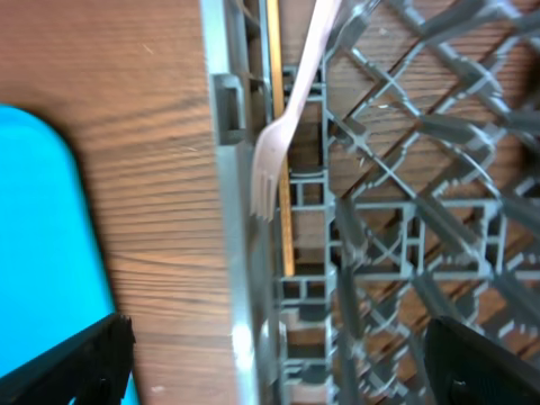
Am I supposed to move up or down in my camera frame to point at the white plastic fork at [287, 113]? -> up
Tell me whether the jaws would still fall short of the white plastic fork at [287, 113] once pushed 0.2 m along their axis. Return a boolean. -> false
